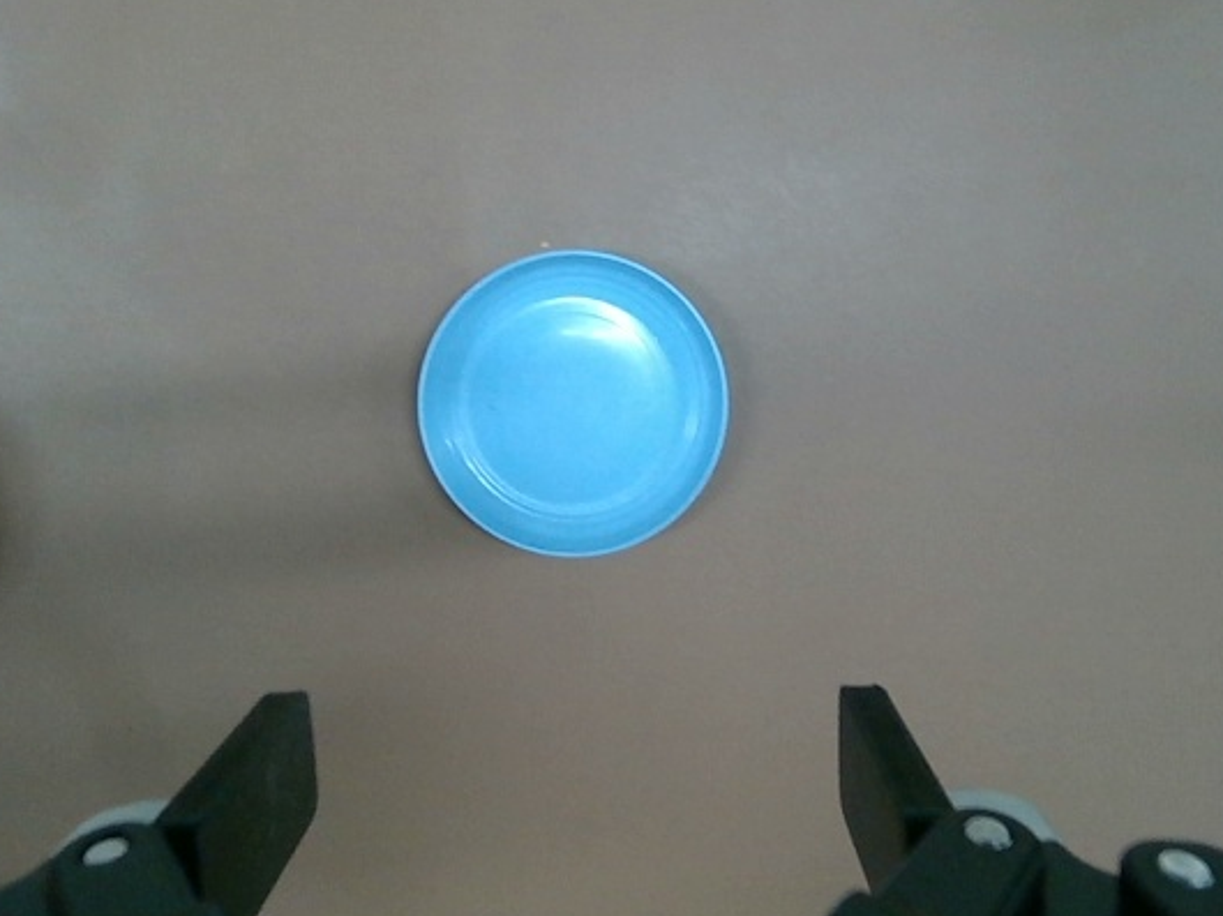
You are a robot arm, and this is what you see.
From the image, the width of the plate at (571,374) is estimated at 19.8 centimeters.
